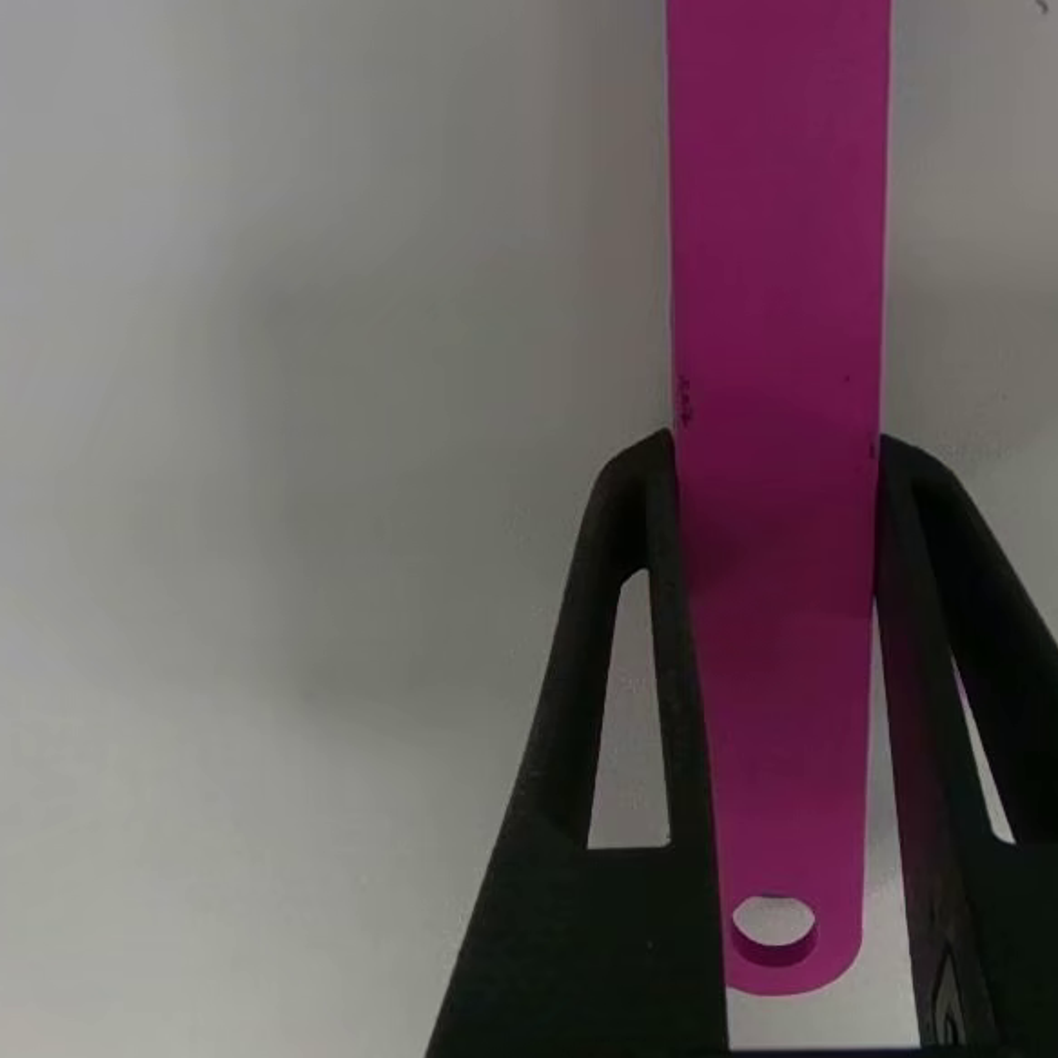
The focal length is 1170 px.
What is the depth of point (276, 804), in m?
0.14
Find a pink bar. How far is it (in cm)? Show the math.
Location: (777, 244)
Endpoints: (674, 438), (877, 438)
Size in pixels = 877 - 674 = 203 px
Real size ≈ 1.9 cm
Distance from the camera = focal length · real size / size in pixels = 1170 · 1.9 / 203 = 11.0 cm
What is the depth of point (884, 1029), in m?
0.15
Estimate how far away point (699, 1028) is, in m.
0.07
